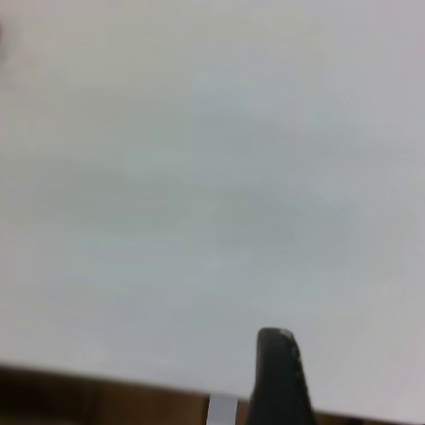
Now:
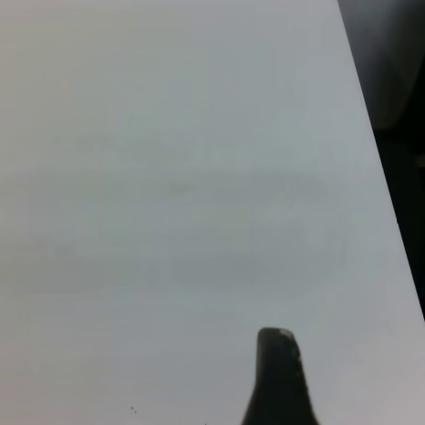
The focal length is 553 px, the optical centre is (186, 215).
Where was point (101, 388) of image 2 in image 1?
[135, 320]
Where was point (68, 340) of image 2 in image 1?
[112, 270]
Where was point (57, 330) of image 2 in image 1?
[103, 259]
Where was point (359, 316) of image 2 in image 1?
[389, 303]
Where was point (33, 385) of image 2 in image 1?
[74, 303]
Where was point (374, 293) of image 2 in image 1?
[408, 285]
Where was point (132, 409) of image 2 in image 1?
[159, 343]
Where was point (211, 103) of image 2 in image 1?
[286, 69]
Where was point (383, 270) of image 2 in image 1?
[422, 265]
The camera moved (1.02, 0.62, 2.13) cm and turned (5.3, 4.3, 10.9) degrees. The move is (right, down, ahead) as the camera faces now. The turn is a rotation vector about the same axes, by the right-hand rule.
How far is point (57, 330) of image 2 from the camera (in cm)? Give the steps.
Match in image 1: (103, 259)
Lens distortion: small
With the camera's turn undone = (103, 259) rotated by (-5.3, -4.3, -10.9) degrees = (74, 331)
Shift in x = 74 - 57 = 17 px
Pixels from centre = 74 - 186 = -112 px
Depth = (focal length × move right - pixels from centre × move ahead) / shift = (553 × 1.02 - (-112) × 2.13) / 17 = (564.06 - (-238.56)) / 17 = 802.62 / 17 = 47.2 cm
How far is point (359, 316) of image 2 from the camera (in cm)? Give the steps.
Match in image 1: (389, 303)
Lens distortion: small
With the camera's turn undone = (389, 303) rotated by (-5.3, -4.3, -10.9) degrees = (364, 317)
Shift in x = 364 - 359 = 5 px, too small to triangulate
Estimated depth ≈ 48.9 cm
